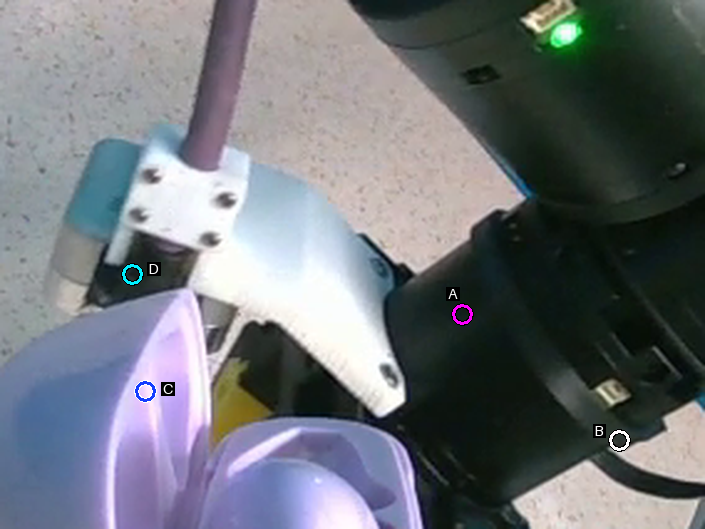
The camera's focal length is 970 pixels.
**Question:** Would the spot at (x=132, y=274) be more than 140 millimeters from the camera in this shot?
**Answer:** Yes

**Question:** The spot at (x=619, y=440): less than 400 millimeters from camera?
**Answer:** Yes

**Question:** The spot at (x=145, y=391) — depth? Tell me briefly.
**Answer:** In this image, the depth of the spot at (x=145, y=391) is roughly 75 millimeters.

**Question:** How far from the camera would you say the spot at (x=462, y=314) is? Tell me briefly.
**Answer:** Relative to the camera, the spot at (x=462, y=314) sits at a depth of 207 millimeters.

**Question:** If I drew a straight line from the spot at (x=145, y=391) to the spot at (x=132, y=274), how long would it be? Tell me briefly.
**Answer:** The 3D distance between the spot at (x=145, y=391) and the spot at (x=132, y=274) comes to 116 millimeters.

